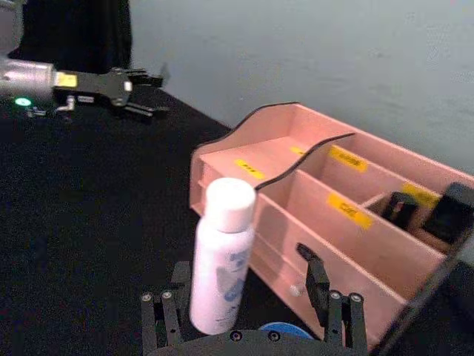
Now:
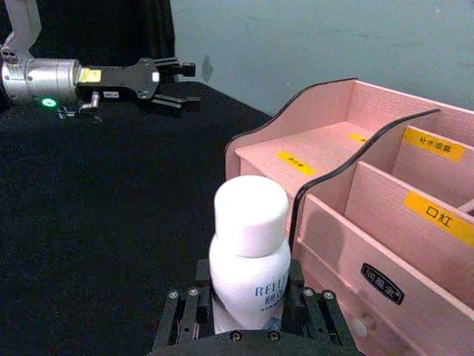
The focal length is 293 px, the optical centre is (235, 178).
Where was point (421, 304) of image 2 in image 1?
[332, 266]
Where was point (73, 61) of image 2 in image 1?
[50, 66]
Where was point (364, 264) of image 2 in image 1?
[298, 243]
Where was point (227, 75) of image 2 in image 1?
[183, 83]
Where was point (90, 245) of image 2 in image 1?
[66, 235]
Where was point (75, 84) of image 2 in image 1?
[52, 87]
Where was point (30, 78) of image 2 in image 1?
[7, 78]
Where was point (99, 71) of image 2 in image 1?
[74, 76]
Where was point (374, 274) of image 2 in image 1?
[304, 250]
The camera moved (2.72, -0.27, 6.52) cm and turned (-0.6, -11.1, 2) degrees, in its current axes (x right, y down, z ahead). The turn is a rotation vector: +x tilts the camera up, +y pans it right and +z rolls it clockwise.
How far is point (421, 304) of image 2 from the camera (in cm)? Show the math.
Match in image 1: (332, 266)
Lens distortion: small
Corrected for the turn = (332, 266) rotated by (0.6, 11.1, -2) degrees = (403, 266)
Shift in y = 266 - 304 = -38 px
Pixels from centre = 266 - 178 = 88 px
Depth = (focal length · move down - pixels from centre · move ahead) / shift = (293 · (-0.27) - 88 · 6.52) / (-38) = (-79.11 - 573.76) / (-38) = -652.87 / (-38) = 17.2 cm
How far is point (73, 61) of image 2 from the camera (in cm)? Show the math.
Match in image 1: (50, 66)
Lens distortion: small
Corrected for the turn = (50, 66) rotated by (0.6, 11.1, -2) degrees = (118, 78)
Shift in x = 118 - 73 = 45 px
Pixels from centre = 118 - 235 = -117 px
Depth = (focal length · move right - pixels from centre · move ahead) / shift = (293 · 2.72 - (-117) · 6.52) / 45 = (796.96 - (-762.84)) / 45 = 1559.8 / 45 = 34.7 cm
